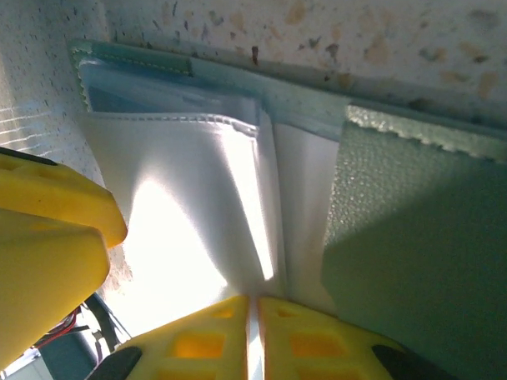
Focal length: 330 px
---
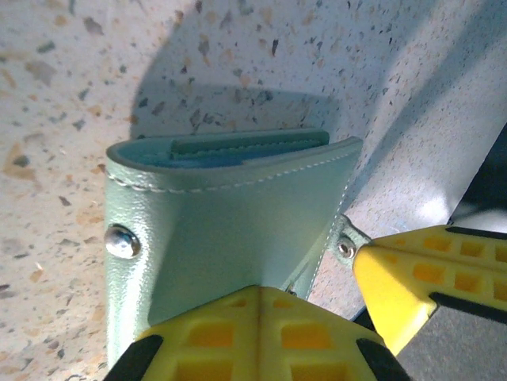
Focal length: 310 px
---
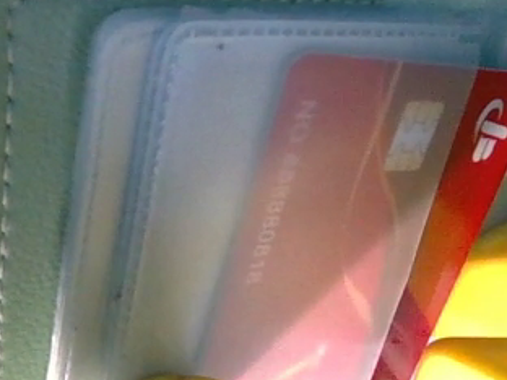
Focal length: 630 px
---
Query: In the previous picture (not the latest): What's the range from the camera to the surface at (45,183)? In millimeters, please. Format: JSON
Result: {"estimate_mm": 52}
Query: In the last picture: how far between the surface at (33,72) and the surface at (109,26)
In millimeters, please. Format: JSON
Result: {"estimate_mm": 10}
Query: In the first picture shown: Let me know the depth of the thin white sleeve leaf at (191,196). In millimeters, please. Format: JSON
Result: {"estimate_mm": 86}
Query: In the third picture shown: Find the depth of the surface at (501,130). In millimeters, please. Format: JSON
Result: {"estimate_mm": 105}
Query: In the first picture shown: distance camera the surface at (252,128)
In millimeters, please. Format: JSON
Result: {"estimate_mm": 63}
